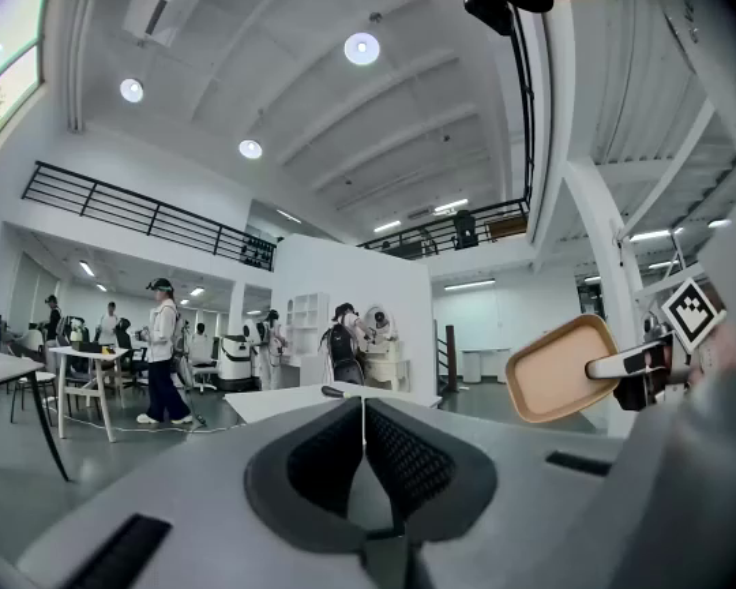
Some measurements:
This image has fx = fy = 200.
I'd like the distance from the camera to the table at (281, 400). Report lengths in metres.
0.79
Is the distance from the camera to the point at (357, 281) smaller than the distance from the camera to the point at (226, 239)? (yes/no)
yes
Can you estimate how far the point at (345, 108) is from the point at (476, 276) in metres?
4.96
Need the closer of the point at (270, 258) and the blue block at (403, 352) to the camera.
not visible
